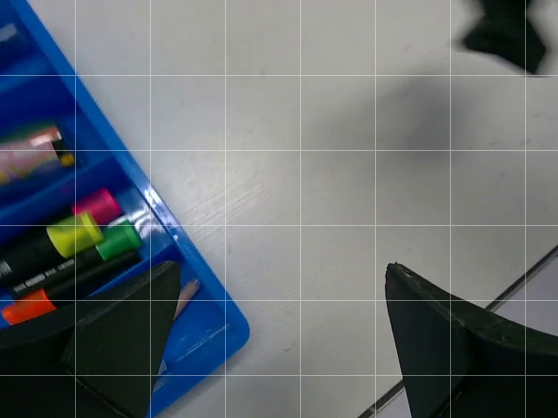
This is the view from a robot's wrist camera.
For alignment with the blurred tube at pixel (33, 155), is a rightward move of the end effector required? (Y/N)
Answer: N
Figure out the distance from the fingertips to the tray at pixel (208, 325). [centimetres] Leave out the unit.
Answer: 20.7
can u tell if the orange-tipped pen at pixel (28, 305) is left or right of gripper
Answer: left
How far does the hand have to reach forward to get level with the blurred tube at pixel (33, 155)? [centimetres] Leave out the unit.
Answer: 13.9
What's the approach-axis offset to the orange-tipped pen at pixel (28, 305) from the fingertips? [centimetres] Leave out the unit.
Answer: 5.1
